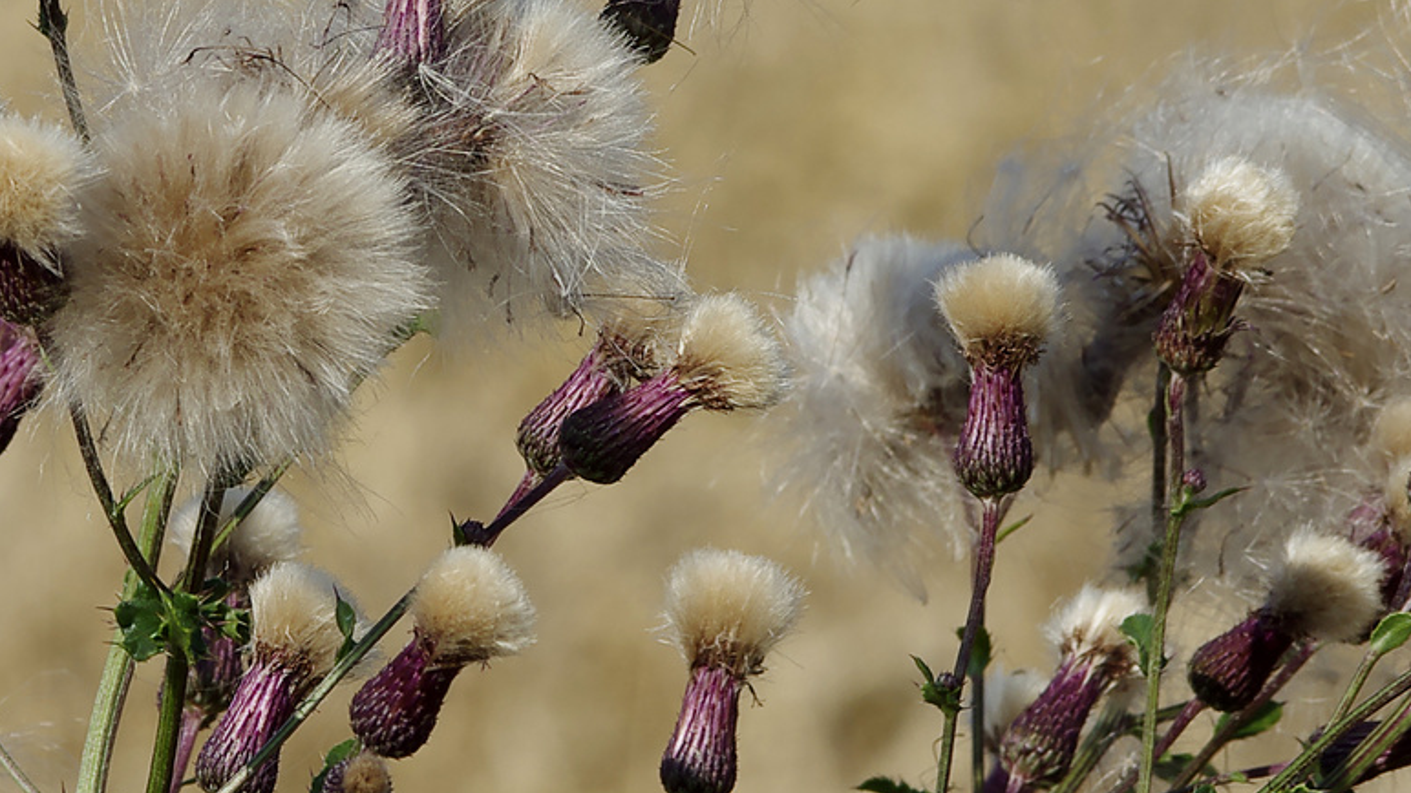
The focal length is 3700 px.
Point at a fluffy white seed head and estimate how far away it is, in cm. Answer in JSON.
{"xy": [234, 278], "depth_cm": 31.0}
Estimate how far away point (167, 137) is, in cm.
31.3
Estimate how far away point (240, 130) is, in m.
0.311
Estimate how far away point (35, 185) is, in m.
0.297
